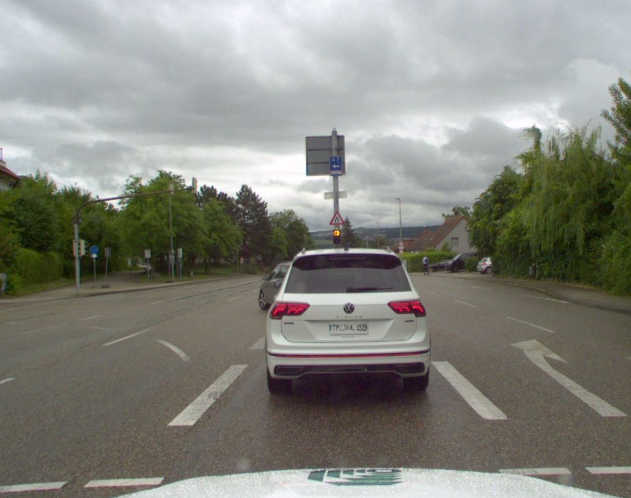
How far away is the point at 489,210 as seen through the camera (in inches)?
1590

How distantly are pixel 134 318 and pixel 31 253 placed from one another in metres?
24.4

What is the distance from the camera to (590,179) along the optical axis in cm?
2416

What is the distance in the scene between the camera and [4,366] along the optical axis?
31.1ft

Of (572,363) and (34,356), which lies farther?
(34,356)

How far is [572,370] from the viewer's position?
7277 mm

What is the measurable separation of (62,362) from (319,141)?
21387 millimetres

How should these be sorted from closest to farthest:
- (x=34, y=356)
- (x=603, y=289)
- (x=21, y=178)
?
(x=34, y=356)
(x=603, y=289)
(x=21, y=178)

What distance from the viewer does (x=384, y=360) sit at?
5516 millimetres

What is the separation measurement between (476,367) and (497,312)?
324 inches

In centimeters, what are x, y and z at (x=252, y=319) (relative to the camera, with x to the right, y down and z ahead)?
(-159, 182, 1496)

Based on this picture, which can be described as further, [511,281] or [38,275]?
[38,275]

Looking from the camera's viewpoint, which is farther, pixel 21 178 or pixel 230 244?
pixel 230 244

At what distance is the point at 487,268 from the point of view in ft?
157

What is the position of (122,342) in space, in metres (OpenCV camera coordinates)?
(-3.83, 1.85, 11.60)

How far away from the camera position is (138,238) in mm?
53757

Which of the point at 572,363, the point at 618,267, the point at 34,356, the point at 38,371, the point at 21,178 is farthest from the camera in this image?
the point at 21,178

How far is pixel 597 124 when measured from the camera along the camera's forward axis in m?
24.8

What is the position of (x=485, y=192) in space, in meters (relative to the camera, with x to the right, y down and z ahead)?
(12.73, -4.18, 41.59)

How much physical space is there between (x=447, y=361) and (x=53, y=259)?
141 ft

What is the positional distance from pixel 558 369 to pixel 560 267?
24402 millimetres

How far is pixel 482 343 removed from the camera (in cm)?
962

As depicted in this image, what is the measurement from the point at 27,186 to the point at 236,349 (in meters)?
46.6
